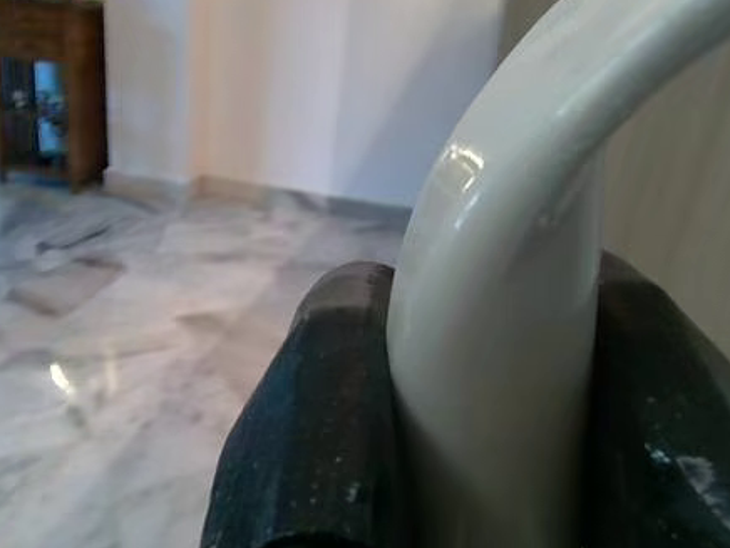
The 3D distance between the spot at pixel 459,448 and the spot at pixel 563,413 comes to one centimetre.
Weighing the spot at pixel 690,176 against the spot at pixel 459,448 for camera distance, the nearer is the spot at pixel 459,448.
Of the pair the spot at pixel 563,413 and the spot at pixel 705,185, the one farther out is the spot at pixel 705,185.
The distance between the camera and the spot at pixel 585,500 comes out to seven centimetres.
The distance between the lens and the spot at pixel 729,103 is fifty-six centimetres.
In this image, the depth of the spot at pixel 519,486 is roughly seven centimetres.
